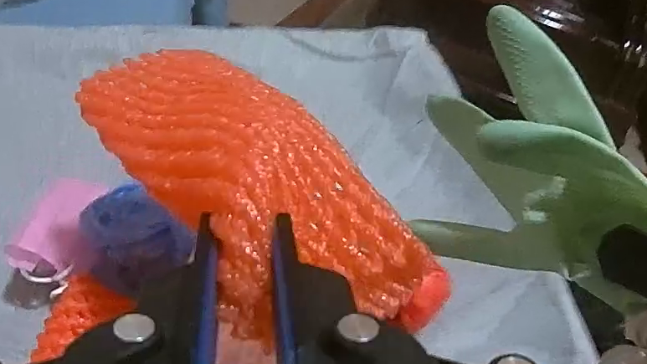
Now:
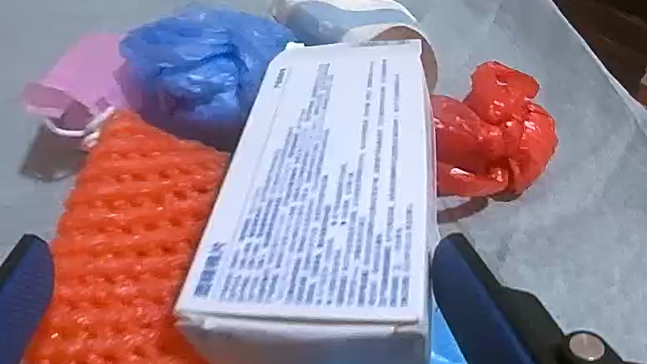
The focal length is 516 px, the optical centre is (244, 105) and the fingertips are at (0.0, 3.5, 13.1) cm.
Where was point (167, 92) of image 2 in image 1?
[115, 261]
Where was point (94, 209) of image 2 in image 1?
[56, 352]
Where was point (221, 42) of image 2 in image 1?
[158, 226]
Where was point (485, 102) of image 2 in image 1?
[387, 260]
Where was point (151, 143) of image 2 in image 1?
[100, 305]
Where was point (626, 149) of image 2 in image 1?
[524, 291]
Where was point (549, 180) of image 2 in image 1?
[446, 319]
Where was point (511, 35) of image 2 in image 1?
[438, 175]
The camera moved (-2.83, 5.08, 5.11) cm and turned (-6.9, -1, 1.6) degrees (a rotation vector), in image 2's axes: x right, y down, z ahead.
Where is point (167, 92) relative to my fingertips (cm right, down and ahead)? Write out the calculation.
Match in image 1: (115, 261)
Lens distortion: too large to triangulate
Depth by eye ≈ 18.5 cm
Right of the camera = (x - centre x) × depth / focal length = (167 - 244) × 18.5 / 516 = -2.8 cm
Down from the camera = (y - centre y) × depth / focal length = (92 - 105) × 18.5 / 516 = -0.5 cm
From the fingertips = (right, down, depth) - fingertips = (-2.8, -0.5, 18.5) - (0.0, 3.5, 13.1) = (-2.8, -4.0, 5.4) cm
Between the fingers? no
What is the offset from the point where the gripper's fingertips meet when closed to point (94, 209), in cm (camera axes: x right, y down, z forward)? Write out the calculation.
Match in image 1: (56, 352)
Lens distortion: too large to triangulate
Depth by eye ≈ 14.9 cm
Right of the camera ≈ -4.5 cm
Down from the camera ≈ 3.1 cm
From the fingertips = (right, down, depth) - fingertips = (-4.5, 3.1, 14.9) - (0.0, 3.5, 13.1) = (-4.5, -0.4, 1.8) cm
Between the fingers? no
